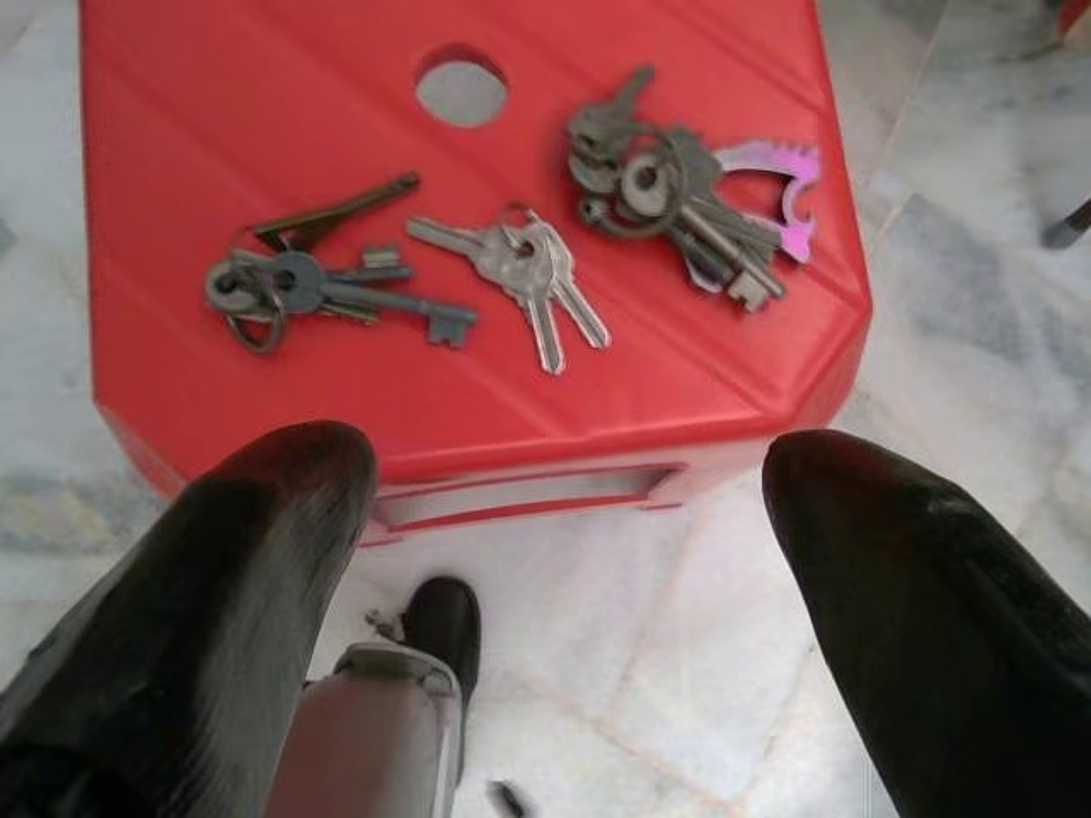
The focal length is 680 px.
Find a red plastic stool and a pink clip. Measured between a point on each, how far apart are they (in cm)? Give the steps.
Red plastic stool: at (190, 120), depth ~ 24.4 cm
Pink clip: at (800, 166), depth ~ 23.7 cm
Difference across the image ~ 21.8 cm
Depth difference = 24.4 - 23.7 = 0.7 cm
Straight-line distance = sqrt(difference across the image**2 + depth difference**2) = sqrt(21.8**2 + 0.7**2) = 21.8 cm
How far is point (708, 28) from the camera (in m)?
0.248
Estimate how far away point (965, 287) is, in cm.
68.8
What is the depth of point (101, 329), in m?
0.234
